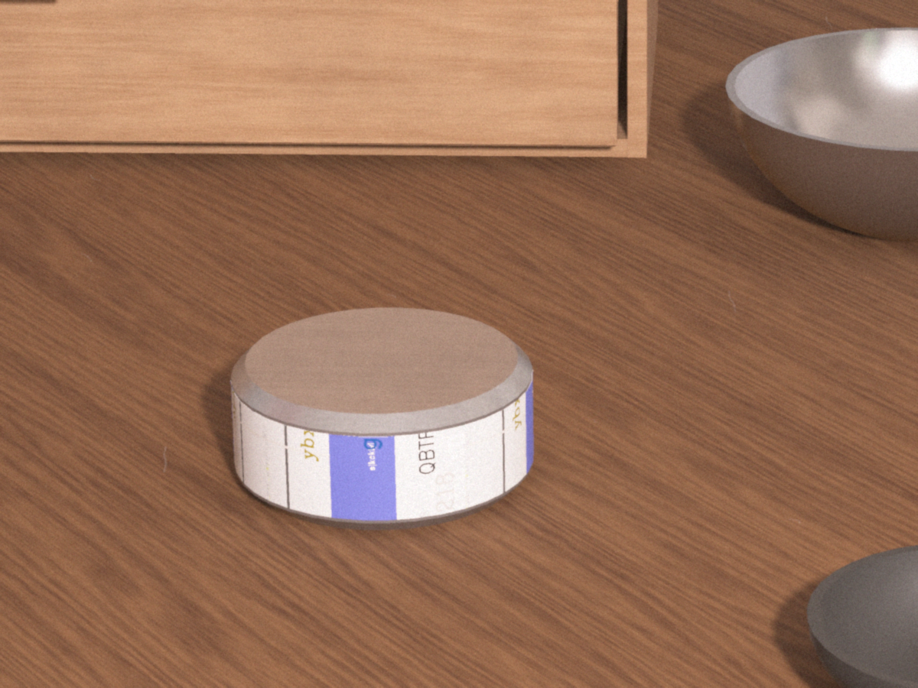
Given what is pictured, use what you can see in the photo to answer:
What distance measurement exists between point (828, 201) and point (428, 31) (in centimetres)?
16.3

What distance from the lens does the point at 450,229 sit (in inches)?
48.47

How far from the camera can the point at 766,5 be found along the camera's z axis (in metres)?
1.453

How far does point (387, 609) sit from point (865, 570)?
127 mm

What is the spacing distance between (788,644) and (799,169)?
0.273 m

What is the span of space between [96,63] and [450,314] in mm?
262

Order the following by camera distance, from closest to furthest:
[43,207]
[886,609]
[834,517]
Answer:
[886,609]
[834,517]
[43,207]

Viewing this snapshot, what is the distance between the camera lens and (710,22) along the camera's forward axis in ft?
4.707

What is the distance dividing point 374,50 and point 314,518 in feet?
0.973

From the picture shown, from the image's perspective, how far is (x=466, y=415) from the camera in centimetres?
100.9

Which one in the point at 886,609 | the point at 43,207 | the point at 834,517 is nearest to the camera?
the point at 886,609

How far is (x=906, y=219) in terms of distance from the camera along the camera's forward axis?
1185 mm

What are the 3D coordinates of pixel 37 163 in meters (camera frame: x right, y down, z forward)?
(-0.148, -0.064, 1.299)

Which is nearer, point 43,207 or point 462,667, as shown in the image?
point 462,667

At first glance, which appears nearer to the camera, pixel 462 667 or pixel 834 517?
pixel 462 667

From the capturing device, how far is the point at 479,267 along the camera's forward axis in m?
1.199

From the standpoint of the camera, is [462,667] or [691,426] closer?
[462,667]

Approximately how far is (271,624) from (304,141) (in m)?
0.353

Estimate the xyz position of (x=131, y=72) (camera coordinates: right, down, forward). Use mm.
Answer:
(-114, -94, 1283)

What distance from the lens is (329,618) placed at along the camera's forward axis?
0.968 metres

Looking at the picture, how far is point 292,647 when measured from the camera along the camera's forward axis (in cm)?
95.4

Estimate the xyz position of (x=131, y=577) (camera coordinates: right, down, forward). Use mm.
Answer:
(-88, 63, 993)

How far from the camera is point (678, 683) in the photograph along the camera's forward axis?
93.2 cm
